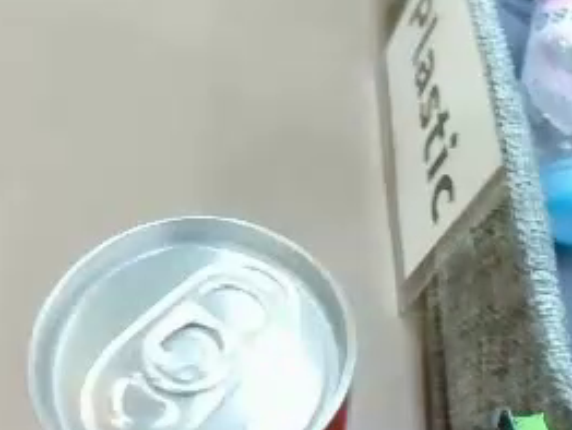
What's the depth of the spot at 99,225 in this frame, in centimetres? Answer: 28
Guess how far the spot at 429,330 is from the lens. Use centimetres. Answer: 25
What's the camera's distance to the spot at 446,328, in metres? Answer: 0.24
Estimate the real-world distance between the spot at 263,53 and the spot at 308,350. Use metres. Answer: 0.23
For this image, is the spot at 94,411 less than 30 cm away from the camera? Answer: Yes
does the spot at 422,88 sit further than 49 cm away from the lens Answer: No
